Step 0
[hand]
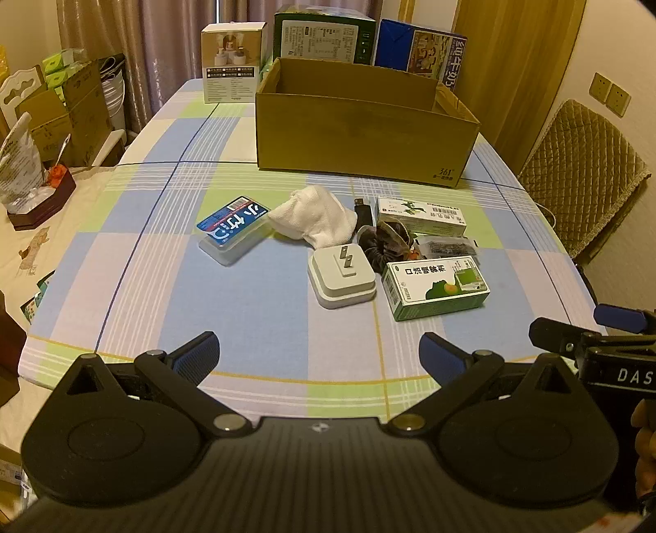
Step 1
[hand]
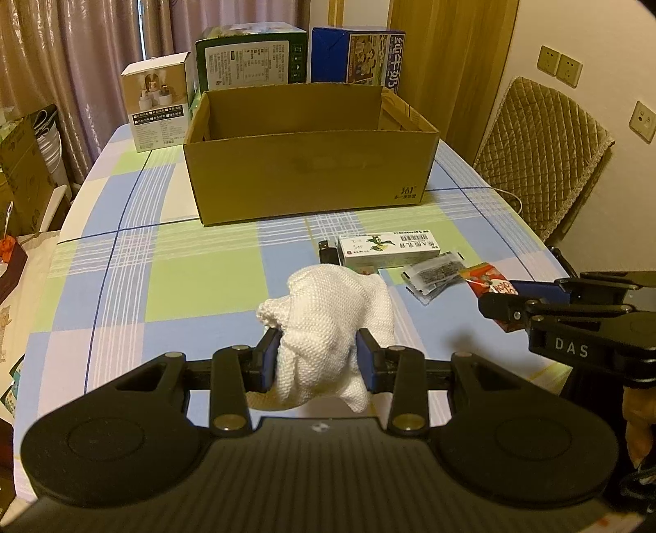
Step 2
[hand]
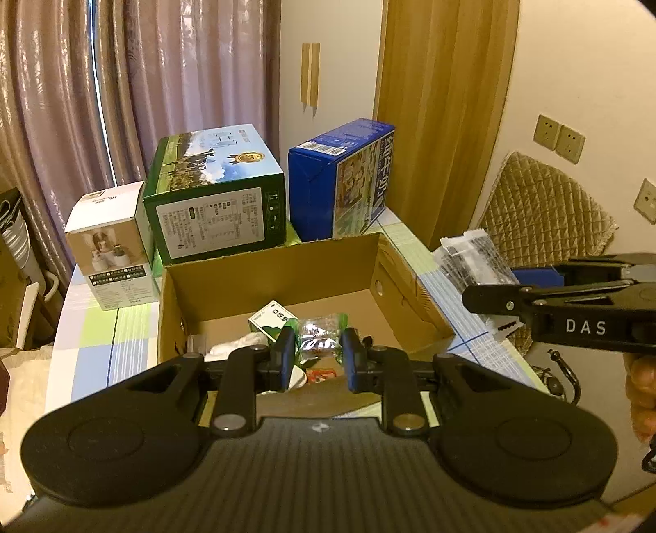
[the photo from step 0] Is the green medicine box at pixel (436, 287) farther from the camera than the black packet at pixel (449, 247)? No.
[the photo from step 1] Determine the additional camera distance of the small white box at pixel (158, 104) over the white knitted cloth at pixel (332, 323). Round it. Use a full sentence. Depth-wise, the small white box at pixel (158, 104) exceeds the white knitted cloth at pixel (332, 323) by 0.35 metres.
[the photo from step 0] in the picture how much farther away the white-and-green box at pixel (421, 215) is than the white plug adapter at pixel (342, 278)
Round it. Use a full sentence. Depth-wise, the white-and-green box at pixel (421, 215) exceeds the white plug adapter at pixel (342, 278) by 0.08 metres.
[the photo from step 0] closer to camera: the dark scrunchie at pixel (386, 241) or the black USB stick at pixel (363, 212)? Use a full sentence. Between the dark scrunchie at pixel (386, 241) and the black USB stick at pixel (363, 212), the one that comes first in depth is the dark scrunchie.
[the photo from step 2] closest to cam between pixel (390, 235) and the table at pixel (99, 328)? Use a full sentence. When pixel (390, 235) and the table at pixel (99, 328) are compared by distance to the camera, the closer is the table at pixel (99, 328).
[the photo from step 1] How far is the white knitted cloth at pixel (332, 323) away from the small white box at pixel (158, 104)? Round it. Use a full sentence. A string stretched from the white knitted cloth at pixel (332, 323) to the small white box at pixel (158, 104) would measure 0.59 metres.
